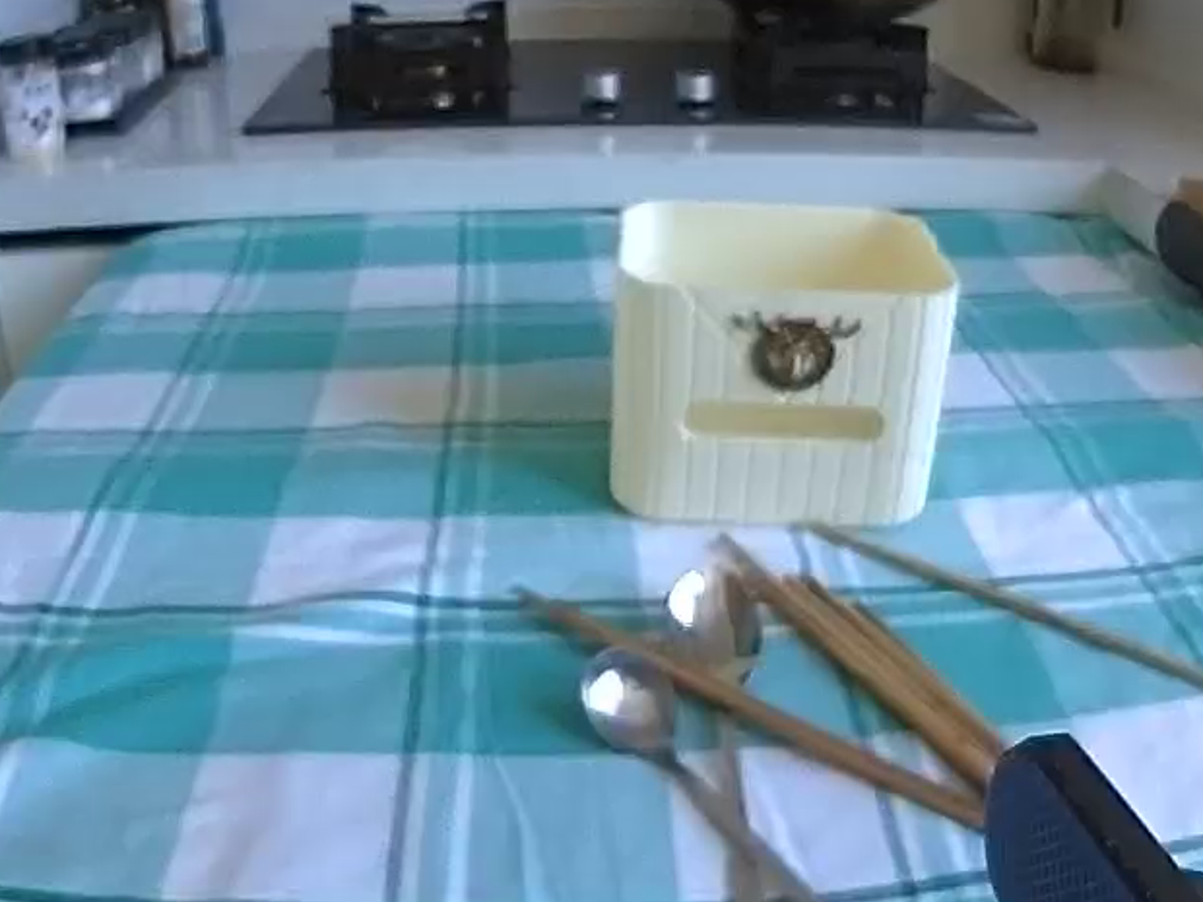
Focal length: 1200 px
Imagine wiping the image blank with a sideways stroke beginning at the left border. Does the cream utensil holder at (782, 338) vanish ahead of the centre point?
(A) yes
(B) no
(B) no
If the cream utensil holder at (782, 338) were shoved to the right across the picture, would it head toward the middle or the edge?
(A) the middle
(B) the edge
(B) the edge
